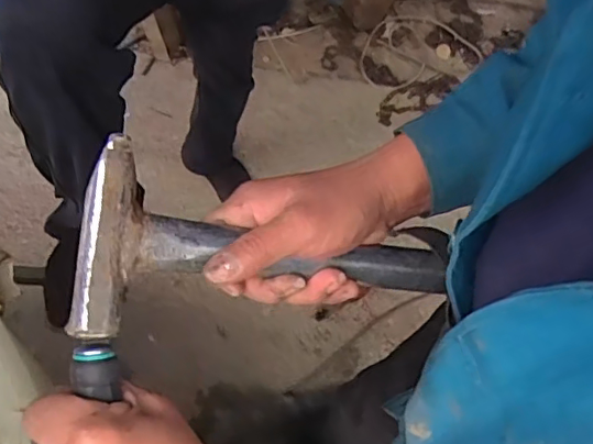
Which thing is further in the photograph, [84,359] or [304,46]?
[304,46]

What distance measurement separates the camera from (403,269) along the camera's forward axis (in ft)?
1.478

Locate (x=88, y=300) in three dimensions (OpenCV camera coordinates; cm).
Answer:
(-12.3, 4.7, 36.9)

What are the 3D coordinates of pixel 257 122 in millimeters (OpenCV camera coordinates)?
(-110, -284, 1773)

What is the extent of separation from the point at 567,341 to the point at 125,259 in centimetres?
25.0

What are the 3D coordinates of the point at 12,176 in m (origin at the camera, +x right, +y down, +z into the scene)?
(-0.781, -0.126, 1.711)

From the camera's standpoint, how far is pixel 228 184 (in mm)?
1651

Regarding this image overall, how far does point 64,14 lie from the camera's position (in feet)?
2.148

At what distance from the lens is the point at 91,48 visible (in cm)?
69.6

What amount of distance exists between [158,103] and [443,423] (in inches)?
65.13

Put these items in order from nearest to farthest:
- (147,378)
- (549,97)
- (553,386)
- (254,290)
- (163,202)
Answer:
(549,97) → (553,386) → (254,290) → (147,378) → (163,202)

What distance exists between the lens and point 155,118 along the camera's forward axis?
1798mm

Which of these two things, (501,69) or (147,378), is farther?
(147,378)

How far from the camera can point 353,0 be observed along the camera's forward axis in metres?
1.834

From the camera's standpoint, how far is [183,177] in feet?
5.513

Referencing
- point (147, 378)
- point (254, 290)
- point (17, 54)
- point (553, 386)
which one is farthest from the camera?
point (147, 378)

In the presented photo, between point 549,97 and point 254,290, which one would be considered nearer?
point 549,97

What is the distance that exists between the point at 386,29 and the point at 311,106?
0.389 meters

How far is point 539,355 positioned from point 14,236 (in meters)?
1.549

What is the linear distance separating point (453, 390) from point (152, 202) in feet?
4.523

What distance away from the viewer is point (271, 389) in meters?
1.450

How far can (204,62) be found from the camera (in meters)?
1.074

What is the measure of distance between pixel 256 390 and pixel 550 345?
125.0cm
